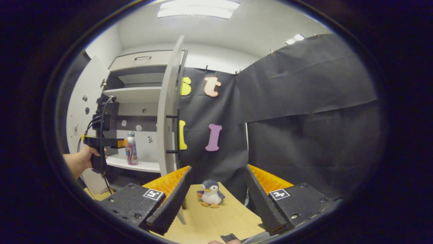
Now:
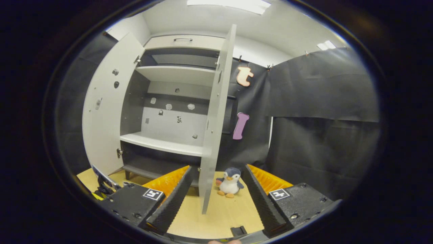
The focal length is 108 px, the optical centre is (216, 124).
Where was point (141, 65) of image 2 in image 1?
[107, 88]
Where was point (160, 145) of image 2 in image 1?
[135, 166]
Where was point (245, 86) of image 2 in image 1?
[213, 97]
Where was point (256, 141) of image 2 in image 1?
[234, 149]
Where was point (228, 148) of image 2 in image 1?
[206, 160]
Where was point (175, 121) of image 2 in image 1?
[146, 141]
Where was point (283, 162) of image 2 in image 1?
[265, 165]
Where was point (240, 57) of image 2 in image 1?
[206, 67]
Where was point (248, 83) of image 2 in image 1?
[216, 93]
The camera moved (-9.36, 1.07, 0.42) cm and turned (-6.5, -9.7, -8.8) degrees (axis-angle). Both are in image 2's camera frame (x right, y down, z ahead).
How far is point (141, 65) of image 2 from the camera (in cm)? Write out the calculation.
Same point in image 1: (107, 88)
Lens distortion: too large to triangulate
Depth ~ 41.8 cm
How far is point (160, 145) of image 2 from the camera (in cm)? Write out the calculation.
Same point in image 1: (135, 166)
Lens distortion: too large to triangulate
Depth ~ 52.7 cm
